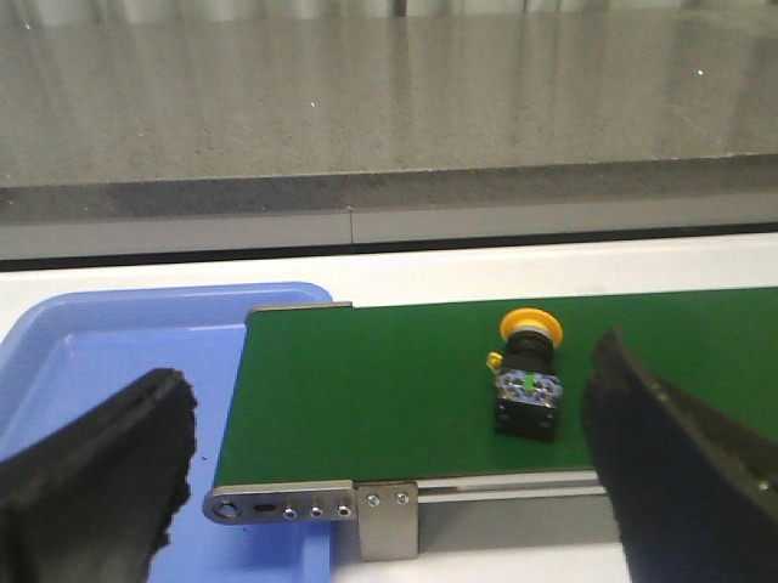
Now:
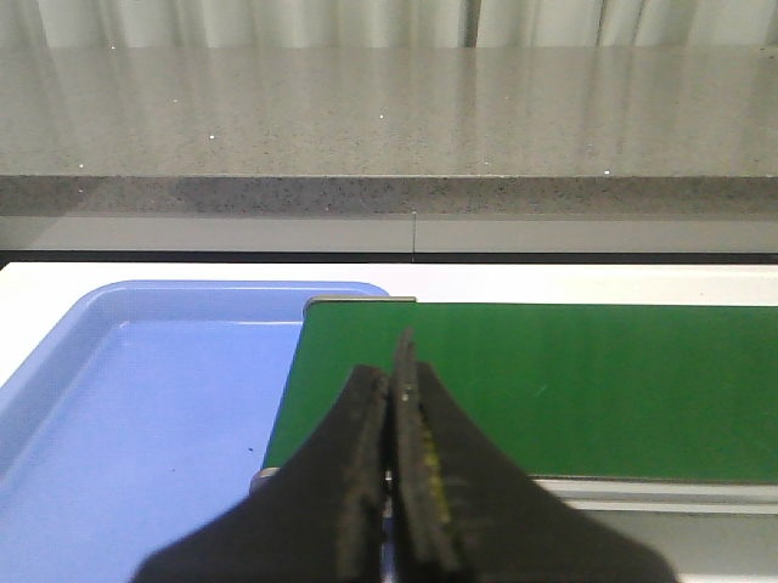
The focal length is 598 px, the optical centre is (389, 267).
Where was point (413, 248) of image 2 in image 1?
[352, 239]
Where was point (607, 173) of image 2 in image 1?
[527, 162]
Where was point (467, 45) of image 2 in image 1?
[397, 14]
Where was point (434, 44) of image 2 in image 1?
[365, 14]
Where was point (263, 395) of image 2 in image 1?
[212, 401]
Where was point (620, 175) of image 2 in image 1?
[539, 164]
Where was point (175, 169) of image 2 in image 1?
[106, 175]
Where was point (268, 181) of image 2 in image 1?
[202, 184]
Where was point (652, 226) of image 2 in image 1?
[571, 209]
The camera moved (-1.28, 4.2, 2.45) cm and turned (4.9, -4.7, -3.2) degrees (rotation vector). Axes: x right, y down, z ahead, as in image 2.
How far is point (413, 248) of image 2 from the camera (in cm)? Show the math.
Same point in image 1: (352, 239)
Lens distortion: small
Corrected for the turn = (352, 239) rotated by (-4.9, 4.7, 3.2) degrees = (401, 290)
Shift in y = 290 - 248 = 42 px
Pixels from centre = 290 - 267 = 23 px
Depth = (focal length * move down - pixels from centre * move ahead) / shift = (598 * 4.2 - 23 * 2.45) / 42 = (2511.6 - 56.35) / 42 = 2455.25 / 42 = 58.5 cm
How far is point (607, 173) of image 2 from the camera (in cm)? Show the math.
Same point in image 1: (527, 162)
Lens distortion: small
Corrected for the turn = (527, 162) rotated by (-4.9, 4.7, 3.2) degrees = (582, 222)
Shift in y = 222 - 173 = 49 px
Pixels from centre = 222 - 267 = -45 px
Depth = (focal length * move down - pixels from centre * move ahead) / shift = (598 * 4.2 - (-45) * 2.45) / 49 = (2511.6 - (-110.25)) / 49 = 2621.85 / 49 = 53.5 cm
